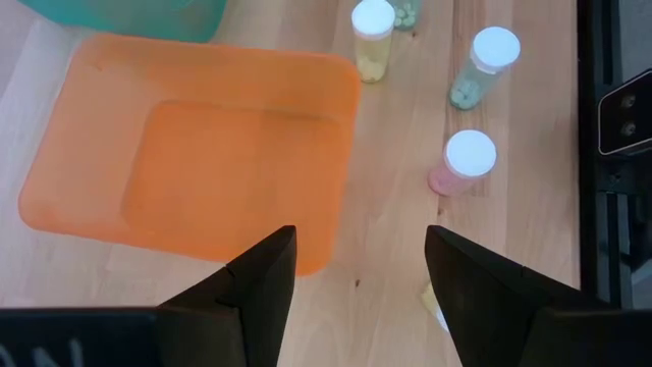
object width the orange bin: 19.4 centimeters
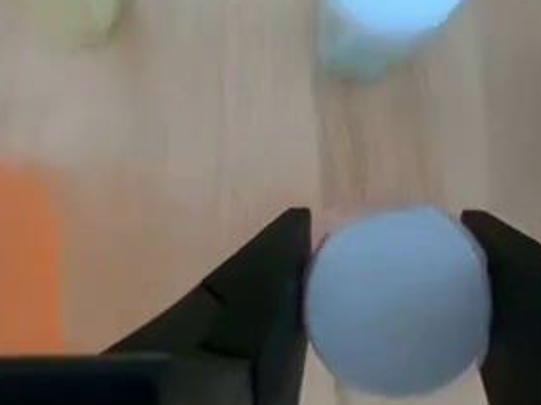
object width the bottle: 2.6 centimeters
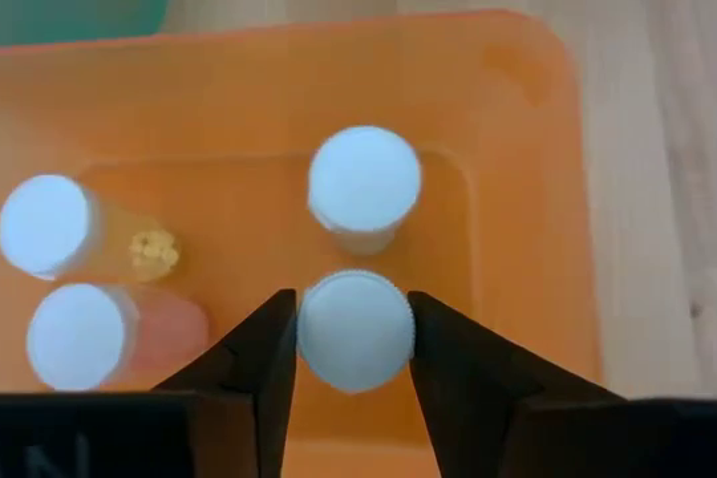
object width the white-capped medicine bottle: 2.5 centimeters
